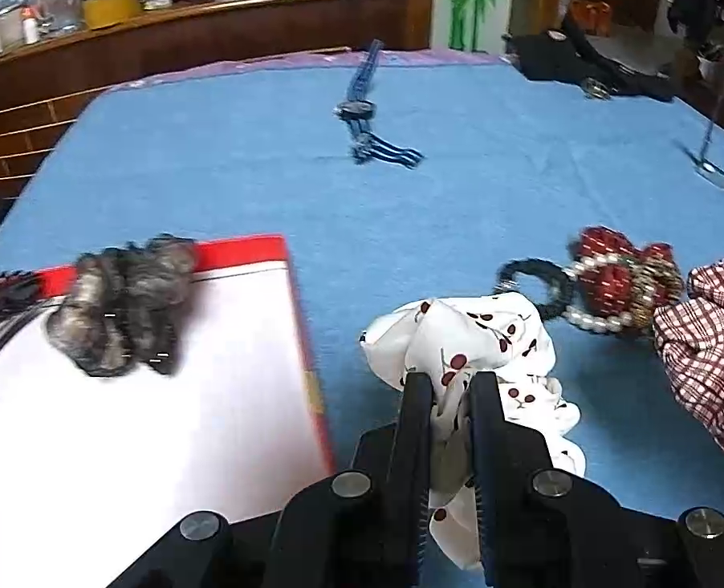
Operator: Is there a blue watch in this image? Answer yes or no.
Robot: Yes.
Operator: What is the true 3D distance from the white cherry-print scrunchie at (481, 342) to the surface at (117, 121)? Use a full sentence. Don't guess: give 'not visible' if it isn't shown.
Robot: The surface at (117, 121) lies at a distance from the white cherry-print scrunchie at (481, 342) of about 599 millimeters.
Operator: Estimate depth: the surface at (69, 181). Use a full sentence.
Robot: In this image, the depth of the surface at (69, 181) is roughly 454 millimeters.
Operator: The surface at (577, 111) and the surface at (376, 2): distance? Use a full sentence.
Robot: Between the surface at (577, 111) and the surface at (376, 2), the distance is 429 millimeters.
